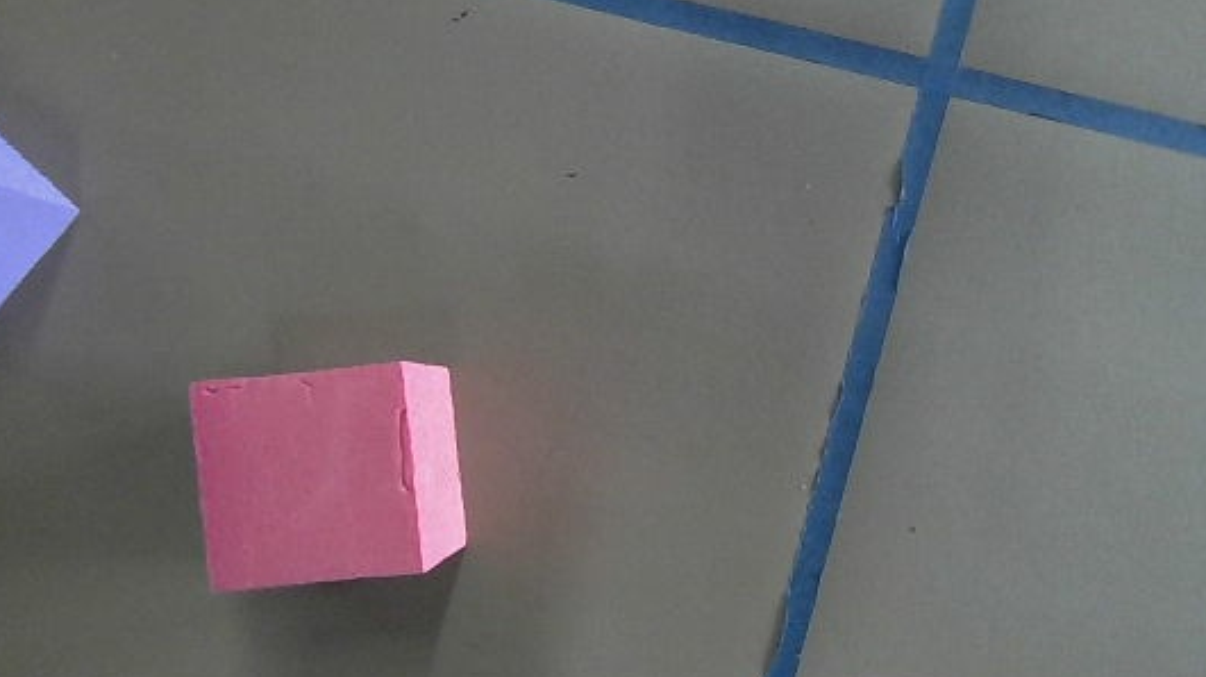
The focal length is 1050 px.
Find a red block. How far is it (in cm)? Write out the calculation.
Position in the image: (330, 469)
Edges: (201, 488), (456, 463)
Apparent size = √((456 - 201)² + (488 - 463)²) = 256 px
True size ≈ 7.8 cm
Depth = focal length × true size / apparent size = 1050 × 7.8 / 256 = 32.0 cm
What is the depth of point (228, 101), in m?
0.356
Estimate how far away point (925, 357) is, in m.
0.352
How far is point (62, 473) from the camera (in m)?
0.362
